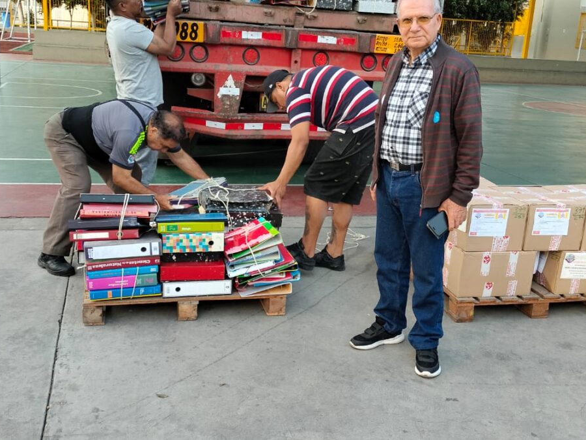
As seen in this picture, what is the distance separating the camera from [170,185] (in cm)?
746

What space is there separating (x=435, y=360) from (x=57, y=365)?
2.09m

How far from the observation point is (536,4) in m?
30.1

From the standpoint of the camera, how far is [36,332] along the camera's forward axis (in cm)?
407

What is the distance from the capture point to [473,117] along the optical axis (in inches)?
129

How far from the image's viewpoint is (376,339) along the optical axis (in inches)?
159

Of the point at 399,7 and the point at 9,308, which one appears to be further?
the point at 9,308

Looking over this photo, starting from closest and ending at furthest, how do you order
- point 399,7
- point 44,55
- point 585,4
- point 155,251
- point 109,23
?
point 399,7 < point 155,251 < point 109,23 < point 44,55 < point 585,4

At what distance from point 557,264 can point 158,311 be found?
273 centimetres

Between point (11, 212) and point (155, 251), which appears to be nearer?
point (155, 251)

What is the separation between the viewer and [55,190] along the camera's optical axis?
6972 mm

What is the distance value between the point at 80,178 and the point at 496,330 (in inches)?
122

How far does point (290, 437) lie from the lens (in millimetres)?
3138

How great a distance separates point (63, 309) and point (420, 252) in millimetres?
2371

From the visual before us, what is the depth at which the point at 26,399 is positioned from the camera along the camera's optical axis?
336 cm

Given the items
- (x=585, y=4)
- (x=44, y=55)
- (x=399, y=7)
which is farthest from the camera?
(x=585, y=4)

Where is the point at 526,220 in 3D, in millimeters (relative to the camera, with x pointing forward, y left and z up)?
(4451, -1567, -4)

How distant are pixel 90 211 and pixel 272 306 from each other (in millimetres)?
1316

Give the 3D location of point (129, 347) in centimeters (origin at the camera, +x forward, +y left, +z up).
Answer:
(395, 96, -74)

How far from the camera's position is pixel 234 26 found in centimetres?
693

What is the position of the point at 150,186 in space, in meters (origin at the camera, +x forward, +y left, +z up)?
(7.39, 1.57, 0.37)

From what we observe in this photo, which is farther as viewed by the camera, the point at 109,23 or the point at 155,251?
the point at 109,23

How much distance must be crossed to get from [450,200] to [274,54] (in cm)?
425
